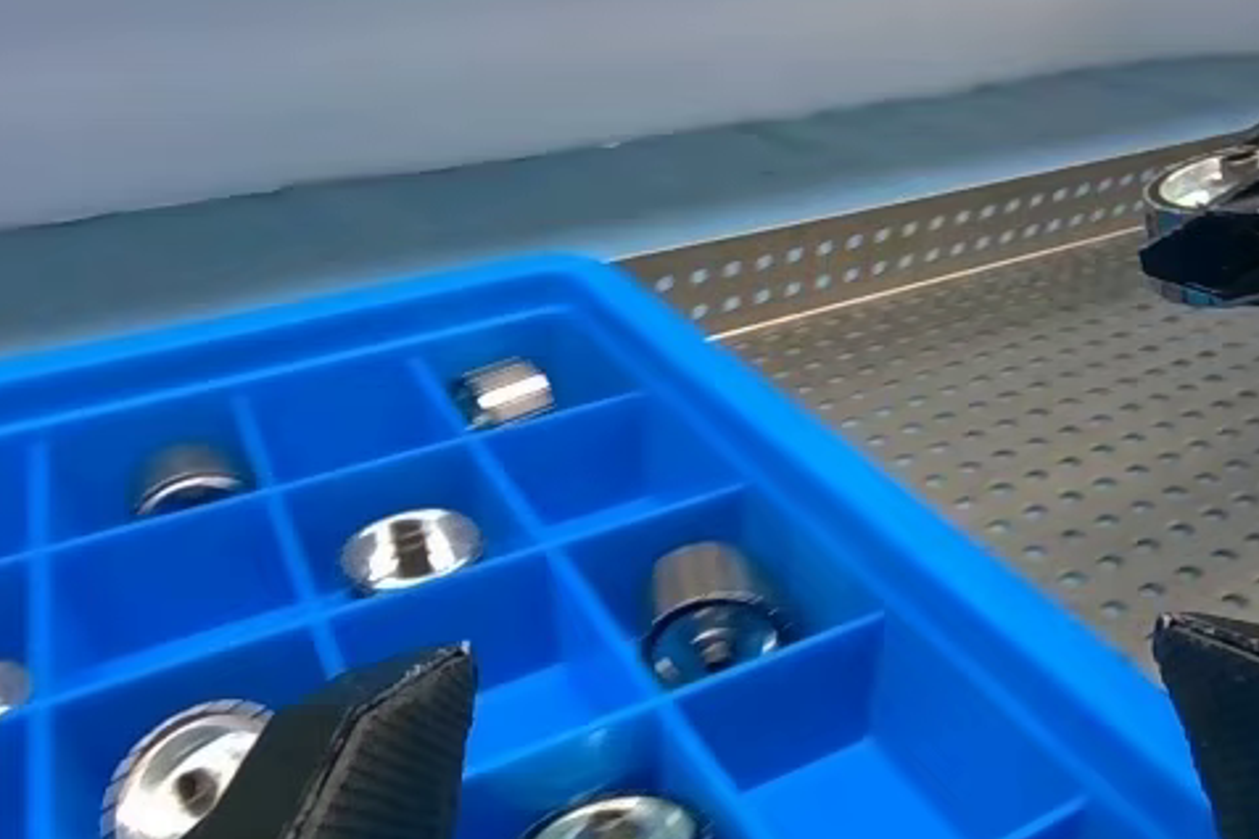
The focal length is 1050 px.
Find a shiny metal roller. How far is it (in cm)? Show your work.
Pixel: (719, 618)
Edges: (646, 630), (767, 583)
Size in the image = √((767 − 646)² + (630 − 583)²) = 130 px
Actual size ≈ 2.7 cm
Depth = focal length × actual size / size in the image = 1050 × 2.7 / 130 = 21.8 cm
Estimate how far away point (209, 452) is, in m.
0.27
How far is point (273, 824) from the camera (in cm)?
6.8
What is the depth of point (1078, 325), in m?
0.42
